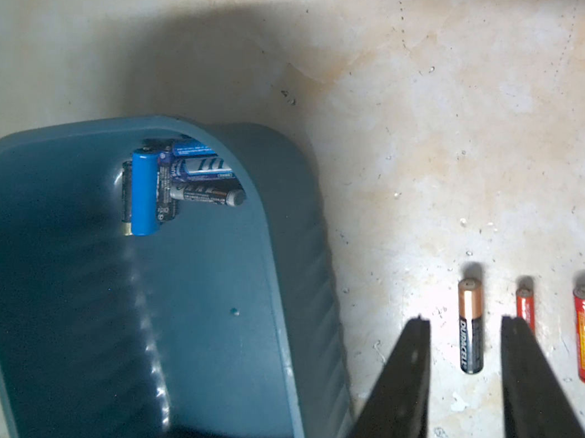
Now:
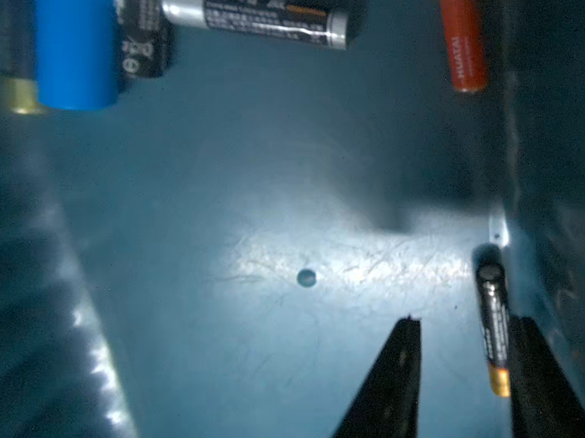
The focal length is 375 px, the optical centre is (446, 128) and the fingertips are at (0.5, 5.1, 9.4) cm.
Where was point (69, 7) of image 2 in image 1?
[140, 198]
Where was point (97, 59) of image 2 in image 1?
[150, 215]
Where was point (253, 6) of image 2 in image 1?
[200, 192]
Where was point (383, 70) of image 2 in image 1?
[253, 215]
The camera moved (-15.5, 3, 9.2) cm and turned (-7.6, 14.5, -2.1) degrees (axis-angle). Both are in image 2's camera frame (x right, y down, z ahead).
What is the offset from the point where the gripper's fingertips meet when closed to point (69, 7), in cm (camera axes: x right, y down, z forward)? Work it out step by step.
Same point in image 1: (140, 198)
Lens distortion: small, but non-square pixels can throw off triangulation
Depth ≈ 8.5 cm
Right of the camera ≈ -8.6 cm
Down from the camera ≈ -2.6 cm
From the fingertips = (right, down, depth) − fingertips = (-8.6, -2.6, 8.5) − (0.5, 5.1, 9.4) = (-9.1, -7.7, -0.9) cm
Between the fingers? no
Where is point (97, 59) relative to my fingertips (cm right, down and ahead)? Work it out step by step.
Same point in image 1: (150, 215)
Lens distortion: small, but non-square pixels can throw off triangulation
Depth ≈ 8.9 cm
Right of the camera = (x − centre x) × depth / focal length = (97 − 446) × 8.9 / 375 = -8.3 cm
Down from the camera = (y − centre y) × depth / focal length = (59 − 128) × 8.9 / 375 = -1.6 cm
From the fingertips = (right, down, depth) − fingertips = (-8.3, -1.6, 8.9) − (0.5, 5.1, 9.4) = (-8.8, -6.7, -0.5) cm
Between the fingers? no
